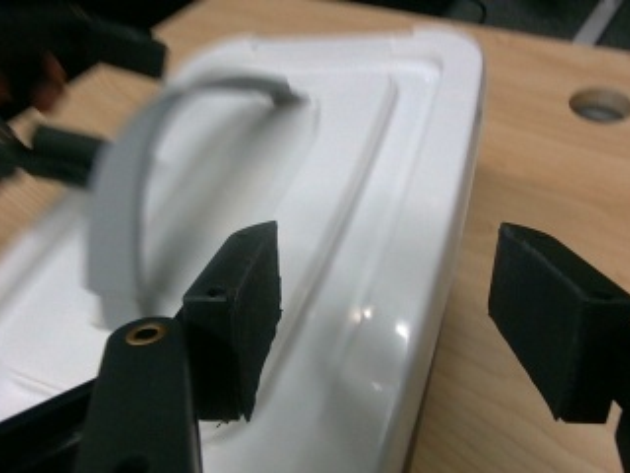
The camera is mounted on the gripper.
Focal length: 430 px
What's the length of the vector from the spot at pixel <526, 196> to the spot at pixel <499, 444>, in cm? approx. 17.5 cm
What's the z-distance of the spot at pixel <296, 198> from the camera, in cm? approx. 18.0 cm
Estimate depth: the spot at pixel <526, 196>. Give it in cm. approx. 30.4 cm
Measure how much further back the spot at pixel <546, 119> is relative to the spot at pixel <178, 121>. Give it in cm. approx. 12.1 cm
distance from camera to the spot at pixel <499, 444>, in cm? approx. 21.3 cm
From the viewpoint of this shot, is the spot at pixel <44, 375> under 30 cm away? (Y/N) Y
